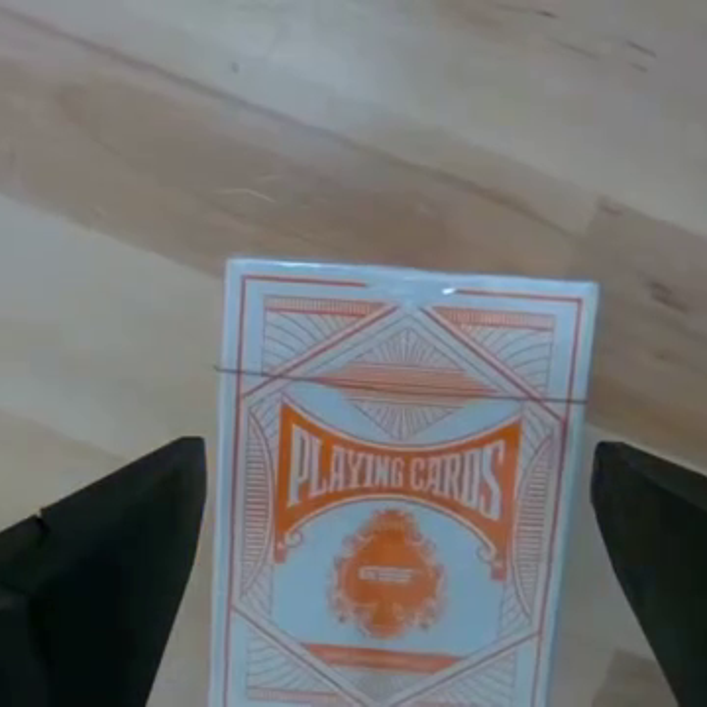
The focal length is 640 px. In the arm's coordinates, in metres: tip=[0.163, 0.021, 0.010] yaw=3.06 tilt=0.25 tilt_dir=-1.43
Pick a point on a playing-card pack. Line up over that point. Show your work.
Playing-card pack: at (399, 393)
Where the gripper would land: (404, 461)
Error right in the picture ≈ -0.001 m
Error up in the picture ≈ 0.012 m
Picture right, in the arm's axes = (cos(yaw), sin(yaw)) = (cos(3.06), sin(3.06)) = (-0.997, 0.082)
Picture up, in the arm's axes = (-sin(yaw), cos(yaw)) = (-0.082, -0.997)
Move = error right × picture right + error up × picture up = -0.001 × (-0.997, 0.082) + 0.012 × (-0.082, -0.997) = (0.000, -0.012) m
Goal = tip + move = (0.163, 0.021) + (0.000, -0.012) = (0.163, 0.009) m
Length of the move = √(0.000² + (-0.012)²) = 0.012 m
Lined up to begin with (within 0.02 m)? 0.012 < 0.02, so yes
